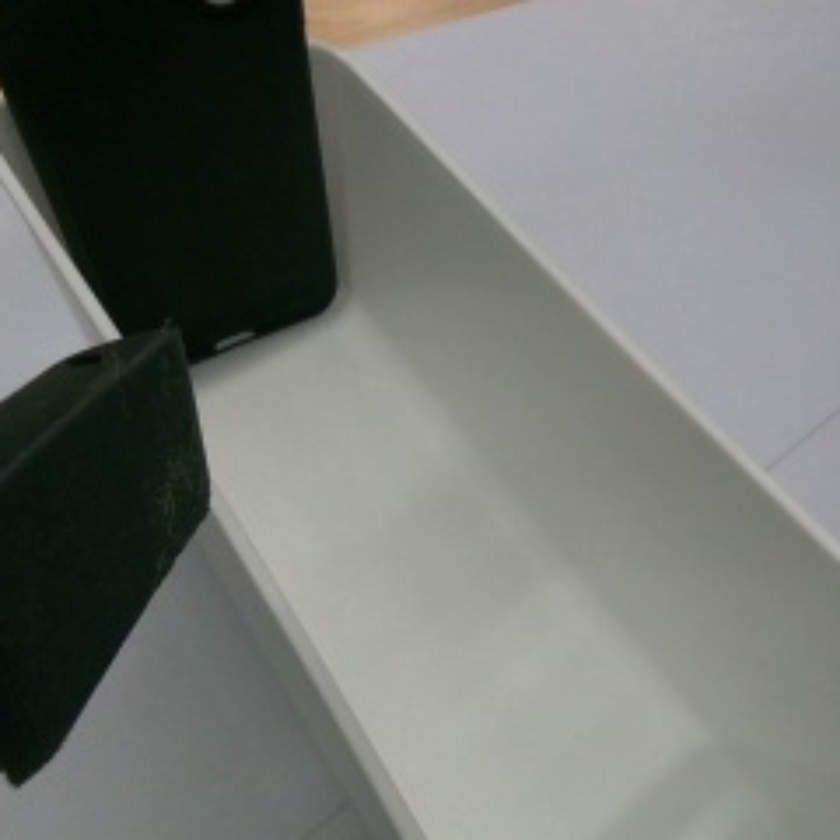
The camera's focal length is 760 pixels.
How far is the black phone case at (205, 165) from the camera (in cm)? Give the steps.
Real span ≈ 7.6 cm
Edges: (46, 186), (317, 151)
Span in pixels = sqrt((317 - 46)^2 + (186 - 151)^2) = 273 px
Distance = focal length * real span / span in pixels = 760 * 7.6 / 273 = 21.2 cm
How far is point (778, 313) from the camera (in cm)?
32.6
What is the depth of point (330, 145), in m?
0.24
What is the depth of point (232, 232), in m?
0.24
